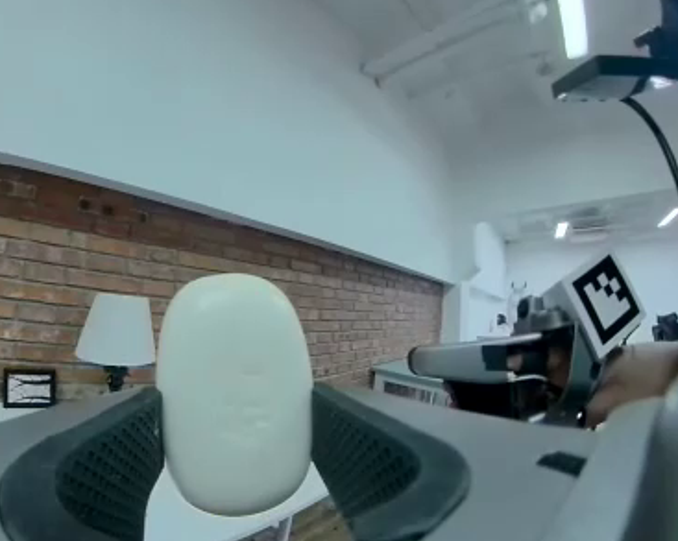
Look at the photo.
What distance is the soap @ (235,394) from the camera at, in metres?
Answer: 0.087
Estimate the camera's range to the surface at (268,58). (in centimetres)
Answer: 107.5
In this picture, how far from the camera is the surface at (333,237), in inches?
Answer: 53.3
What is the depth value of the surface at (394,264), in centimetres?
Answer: 197.8
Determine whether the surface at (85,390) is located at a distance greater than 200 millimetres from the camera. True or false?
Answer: True.
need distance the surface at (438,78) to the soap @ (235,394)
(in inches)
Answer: 128.7
